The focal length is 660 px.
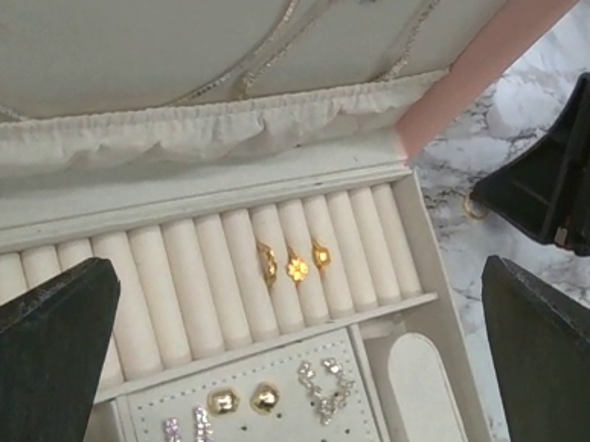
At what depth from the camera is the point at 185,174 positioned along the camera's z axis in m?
0.28

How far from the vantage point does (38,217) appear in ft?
0.82

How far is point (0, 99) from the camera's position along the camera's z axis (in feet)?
0.65

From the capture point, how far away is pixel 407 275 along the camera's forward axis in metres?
0.33

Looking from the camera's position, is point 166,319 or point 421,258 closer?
point 166,319

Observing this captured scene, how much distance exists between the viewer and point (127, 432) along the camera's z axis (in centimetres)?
25.1

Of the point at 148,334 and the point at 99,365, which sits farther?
the point at 148,334

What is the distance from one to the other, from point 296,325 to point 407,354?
0.172 ft

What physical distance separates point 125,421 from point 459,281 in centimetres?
24.8

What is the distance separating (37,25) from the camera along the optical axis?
175 millimetres

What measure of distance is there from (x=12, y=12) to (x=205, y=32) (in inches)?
2.24

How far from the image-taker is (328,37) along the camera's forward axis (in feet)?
0.76

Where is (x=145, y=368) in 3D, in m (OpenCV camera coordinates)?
(-0.059, 0.058, 0.266)

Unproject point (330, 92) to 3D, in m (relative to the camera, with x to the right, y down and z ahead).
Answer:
(0.014, -0.051, 0.261)

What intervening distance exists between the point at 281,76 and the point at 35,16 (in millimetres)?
96

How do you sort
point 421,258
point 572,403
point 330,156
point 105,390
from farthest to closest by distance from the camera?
point 421,258 → point 330,156 → point 105,390 → point 572,403

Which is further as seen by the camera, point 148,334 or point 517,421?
point 148,334

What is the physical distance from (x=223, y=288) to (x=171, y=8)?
0.440ft

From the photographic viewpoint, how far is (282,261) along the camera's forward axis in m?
0.30

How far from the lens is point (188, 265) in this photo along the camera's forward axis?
11.11 inches

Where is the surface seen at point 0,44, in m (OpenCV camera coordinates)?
(-0.079, -0.047, 0.178)

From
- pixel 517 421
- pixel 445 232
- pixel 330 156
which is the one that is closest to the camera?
pixel 517 421

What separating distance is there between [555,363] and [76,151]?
6.85 inches
